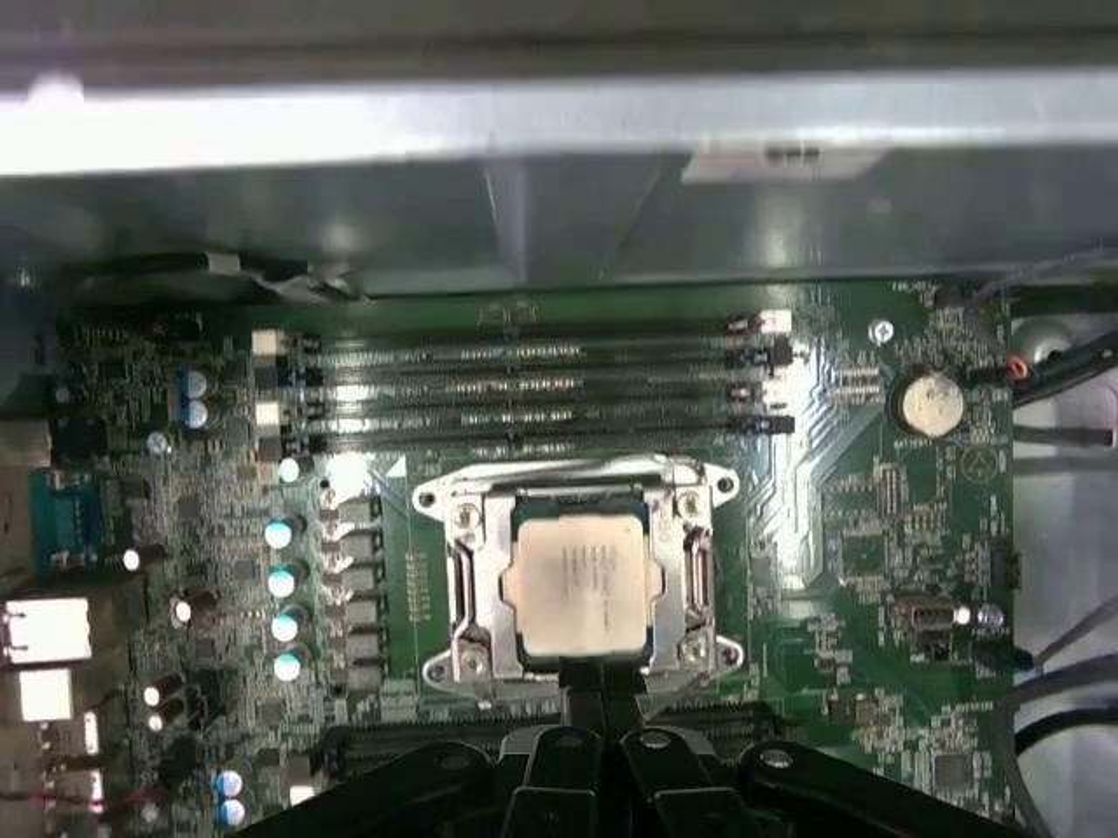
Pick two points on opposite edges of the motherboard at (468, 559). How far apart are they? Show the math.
Physical size ≈ 30.9 cm
Edge pixels: (32, 570), (1010, 546)
Apparent size = √((1010 - 32)² + (570 - 546)²) = 978 px
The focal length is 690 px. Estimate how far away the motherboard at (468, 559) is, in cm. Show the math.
Depth = focal length · physical size / apparent size = 690 · 30.9 / 978 = 21.8 cm
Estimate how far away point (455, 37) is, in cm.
6.7
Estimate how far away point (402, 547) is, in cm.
22.1
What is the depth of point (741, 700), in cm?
22.7
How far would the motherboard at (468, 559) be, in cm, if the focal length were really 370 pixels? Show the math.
Depth = focal length · physical size / apparent size = 370 · 30.9 / 978 = 11.7 cm
